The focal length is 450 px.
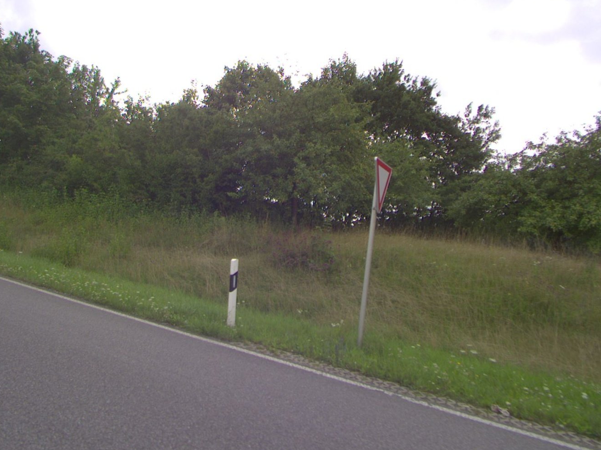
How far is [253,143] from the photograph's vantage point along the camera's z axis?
1551 centimetres

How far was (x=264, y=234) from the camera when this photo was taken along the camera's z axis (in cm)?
1374

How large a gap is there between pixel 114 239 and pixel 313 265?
6300mm

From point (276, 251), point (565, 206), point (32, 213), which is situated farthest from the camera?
point (565, 206)

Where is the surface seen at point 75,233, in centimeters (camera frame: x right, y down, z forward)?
(-692, 25, 1315)

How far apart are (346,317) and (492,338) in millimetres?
2801

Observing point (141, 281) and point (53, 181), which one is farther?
point (53, 181)

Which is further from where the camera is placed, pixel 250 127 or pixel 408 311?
pixel 250 127

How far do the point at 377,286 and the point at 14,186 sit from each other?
60.5ft

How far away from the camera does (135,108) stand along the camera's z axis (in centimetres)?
1930

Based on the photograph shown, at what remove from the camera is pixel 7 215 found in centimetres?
1667

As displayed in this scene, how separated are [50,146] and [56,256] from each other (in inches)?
381

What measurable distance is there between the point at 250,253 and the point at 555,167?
13954 mm

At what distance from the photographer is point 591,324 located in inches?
403

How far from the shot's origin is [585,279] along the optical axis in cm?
1239

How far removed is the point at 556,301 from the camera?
10.6 meters

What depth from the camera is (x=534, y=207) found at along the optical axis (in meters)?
19.5

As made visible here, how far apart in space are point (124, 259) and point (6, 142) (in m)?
13.9

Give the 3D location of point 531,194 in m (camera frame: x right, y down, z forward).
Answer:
(9.37, -1.19, 19.54)

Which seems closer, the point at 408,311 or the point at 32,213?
the point at 408,311

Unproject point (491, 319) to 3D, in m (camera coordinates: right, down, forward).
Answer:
(4.02, 1.93, 10.05)

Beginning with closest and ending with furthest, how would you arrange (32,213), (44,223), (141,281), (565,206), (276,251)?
1. (141,281)
2. (276,251)
3. (44,223)
4. (32,213)
5. (565,206)

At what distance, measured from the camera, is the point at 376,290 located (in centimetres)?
1052
